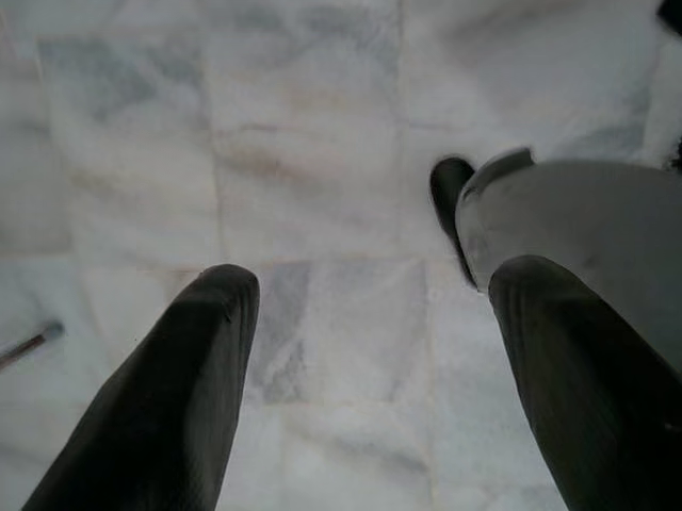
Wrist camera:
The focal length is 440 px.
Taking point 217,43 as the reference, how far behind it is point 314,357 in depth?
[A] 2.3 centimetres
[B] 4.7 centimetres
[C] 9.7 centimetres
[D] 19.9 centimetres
C
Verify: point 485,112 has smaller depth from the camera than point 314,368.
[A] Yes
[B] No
A
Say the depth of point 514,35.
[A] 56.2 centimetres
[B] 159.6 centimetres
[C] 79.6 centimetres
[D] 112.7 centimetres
A
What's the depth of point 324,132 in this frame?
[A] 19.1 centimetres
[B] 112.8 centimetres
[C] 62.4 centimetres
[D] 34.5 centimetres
C
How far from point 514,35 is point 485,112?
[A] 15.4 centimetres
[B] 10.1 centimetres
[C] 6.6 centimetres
B
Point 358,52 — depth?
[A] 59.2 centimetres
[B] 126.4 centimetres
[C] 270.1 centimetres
A
